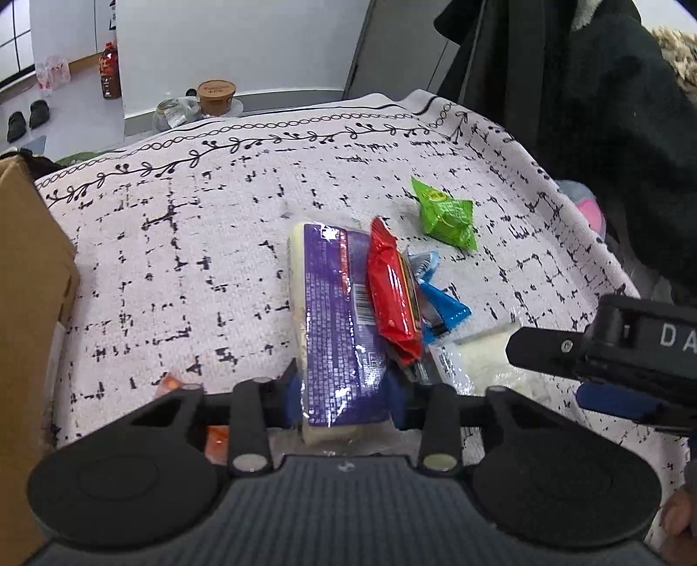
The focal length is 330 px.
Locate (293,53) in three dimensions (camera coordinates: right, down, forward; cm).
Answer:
(-19.5, -89.6, 98.0)

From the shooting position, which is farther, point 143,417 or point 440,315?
point 440,315

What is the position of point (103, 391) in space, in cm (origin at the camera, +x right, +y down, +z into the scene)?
(-12.8, 5.4, 13.0)

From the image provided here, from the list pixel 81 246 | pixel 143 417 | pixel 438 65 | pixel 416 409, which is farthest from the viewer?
pixel 438 65

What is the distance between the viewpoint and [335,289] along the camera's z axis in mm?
147

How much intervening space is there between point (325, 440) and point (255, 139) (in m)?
0.228

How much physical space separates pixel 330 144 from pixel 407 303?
6.96 inches

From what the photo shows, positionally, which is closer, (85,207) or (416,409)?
(416,409)

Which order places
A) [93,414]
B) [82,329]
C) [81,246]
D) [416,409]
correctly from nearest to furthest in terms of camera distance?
[416,409]
[93,414]
[82,329]
[81,246]

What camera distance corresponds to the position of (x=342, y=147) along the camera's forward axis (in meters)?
0.255

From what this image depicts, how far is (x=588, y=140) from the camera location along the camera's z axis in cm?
23.1

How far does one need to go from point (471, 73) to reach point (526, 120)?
127 mm

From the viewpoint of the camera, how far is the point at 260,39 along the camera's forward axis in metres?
0.874

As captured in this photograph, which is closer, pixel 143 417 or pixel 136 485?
pixel 136 485

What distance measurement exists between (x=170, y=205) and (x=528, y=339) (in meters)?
0.221

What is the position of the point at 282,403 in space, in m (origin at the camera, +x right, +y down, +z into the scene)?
(-0.019, 0.035, 0.094)

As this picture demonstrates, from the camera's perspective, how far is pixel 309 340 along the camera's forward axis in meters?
0.131

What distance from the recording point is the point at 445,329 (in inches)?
6.52

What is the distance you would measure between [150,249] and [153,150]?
0.107 m

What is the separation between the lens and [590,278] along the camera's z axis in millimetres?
215

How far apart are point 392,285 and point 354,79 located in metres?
1.330

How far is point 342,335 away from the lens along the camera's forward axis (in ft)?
0.448

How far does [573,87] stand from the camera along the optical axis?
8.40 inches
